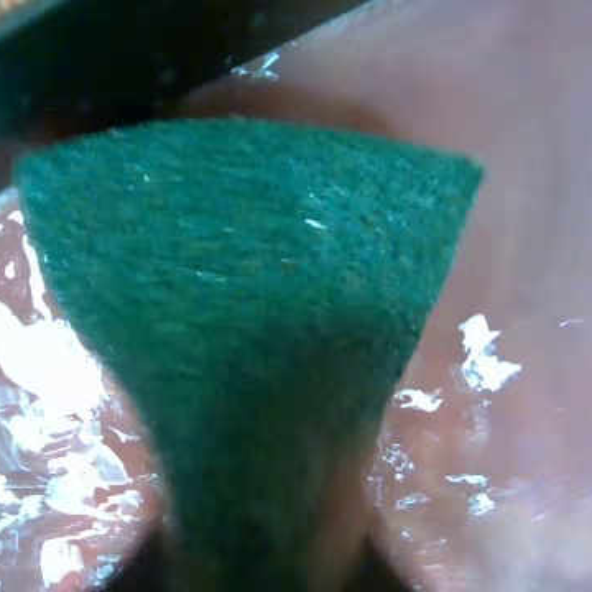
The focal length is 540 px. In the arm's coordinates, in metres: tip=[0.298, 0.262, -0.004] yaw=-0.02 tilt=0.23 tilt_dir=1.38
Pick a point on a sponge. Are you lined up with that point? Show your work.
Sponge: pixel (245, 239)
Where the gripper would land: (252, 482)
Error right in the picture: about -0.002 m
Error up in the picture: about 0.047 m
Picture right, in the arm's axes = (cos(yaw), sin(yaw)) = (cos(-0.02), sin(-0.02)) = (1.000, -0.020)
Picture up, in the arm's axes = (-sin(yaw), cos(yaw)) = (0.020, 1.000)
Move = error right * picture right + error up * picture up = -0.002 * (1.000, -0.020) + 0.047 * (0.020, 1.000) = (-0.001, 0.047) m
New position = tip + move = (0.298, 0.262) + (-0.001, 0.047) = (0.297, 0.309) m
Length of the move = sqrt((-0.001)^2 + 0.047^2) = 0.047 m
Lined up (within 0.02 m)? 0.047 >= 0.02, so no
